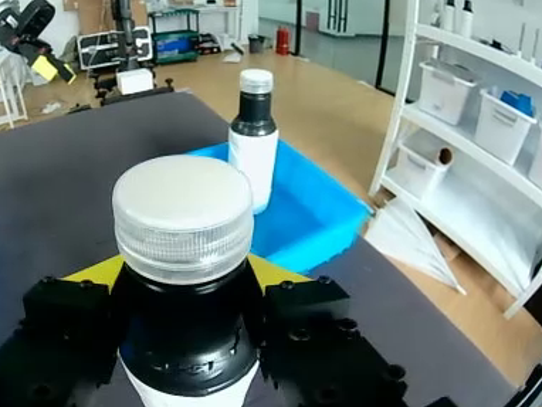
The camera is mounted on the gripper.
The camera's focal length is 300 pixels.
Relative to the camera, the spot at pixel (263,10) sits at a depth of 4.46 m.
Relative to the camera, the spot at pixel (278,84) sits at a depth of 3.19 m.
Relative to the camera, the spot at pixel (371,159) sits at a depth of 2.11 m.
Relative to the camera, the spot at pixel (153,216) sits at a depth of 0.07 m.
